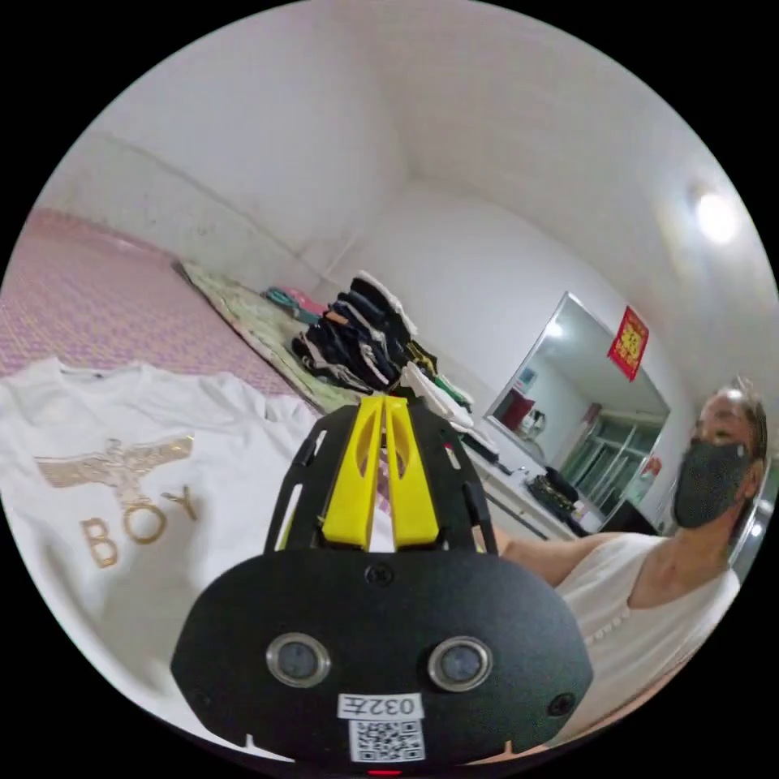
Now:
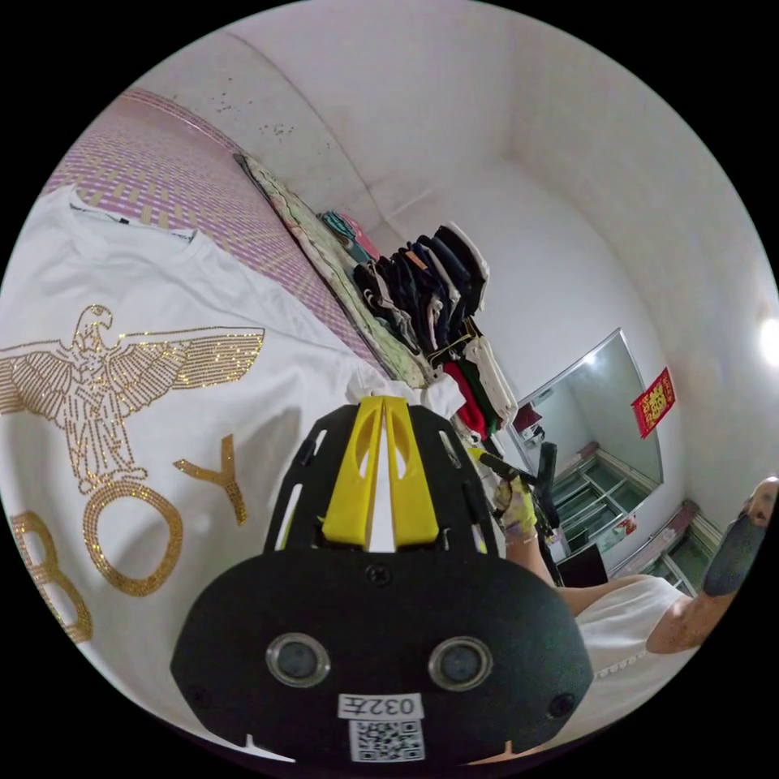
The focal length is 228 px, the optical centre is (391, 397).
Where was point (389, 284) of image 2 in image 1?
[319, 346]
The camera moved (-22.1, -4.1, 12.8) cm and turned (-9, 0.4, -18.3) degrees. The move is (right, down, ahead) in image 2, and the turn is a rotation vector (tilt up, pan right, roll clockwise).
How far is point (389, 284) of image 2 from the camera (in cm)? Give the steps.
In image 1: (319, 346)
Lens distortion: too large to triangulate
Depth: about 85.9 cm
